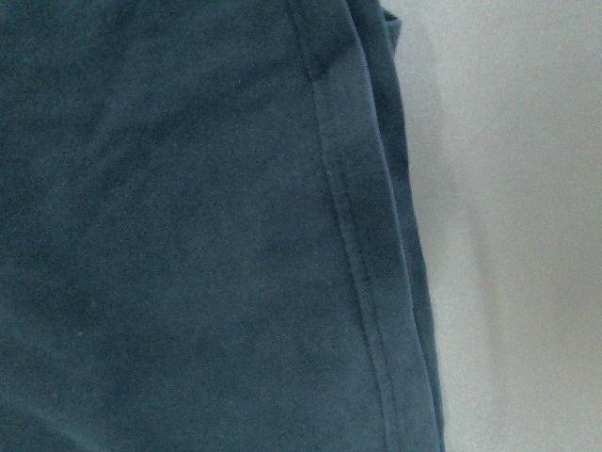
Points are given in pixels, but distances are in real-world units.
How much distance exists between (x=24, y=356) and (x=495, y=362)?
0.619 feet

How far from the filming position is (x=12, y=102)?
0.539 feet

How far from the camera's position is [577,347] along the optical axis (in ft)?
0.60

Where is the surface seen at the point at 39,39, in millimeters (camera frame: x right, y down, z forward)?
(-99, -70, 163)

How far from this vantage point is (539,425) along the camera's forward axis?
18.5 cm

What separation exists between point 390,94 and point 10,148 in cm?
14.5

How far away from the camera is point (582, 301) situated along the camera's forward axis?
0.18 m

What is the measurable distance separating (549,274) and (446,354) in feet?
0.18

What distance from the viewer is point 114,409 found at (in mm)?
166

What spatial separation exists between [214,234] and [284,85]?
0.06 meters

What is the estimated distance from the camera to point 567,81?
6.93 inches

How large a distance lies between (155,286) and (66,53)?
94 mm

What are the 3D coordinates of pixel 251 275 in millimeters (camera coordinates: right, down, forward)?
(-19, 19, 166)

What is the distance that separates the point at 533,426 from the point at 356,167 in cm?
13.5

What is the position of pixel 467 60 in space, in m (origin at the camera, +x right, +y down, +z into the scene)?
(0.066, -0.066, 0.174)

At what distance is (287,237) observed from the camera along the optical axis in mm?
165

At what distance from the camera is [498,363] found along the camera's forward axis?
0.18 metres

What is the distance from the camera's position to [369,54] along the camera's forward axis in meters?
0.16
